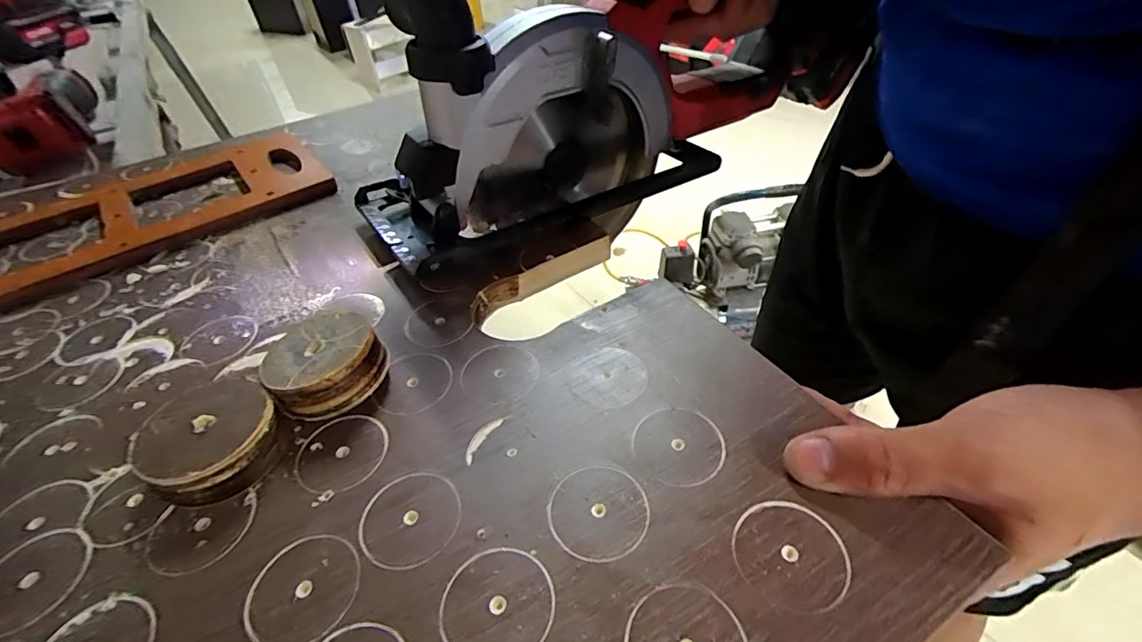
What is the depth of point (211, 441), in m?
0.189
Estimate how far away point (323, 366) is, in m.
0.210
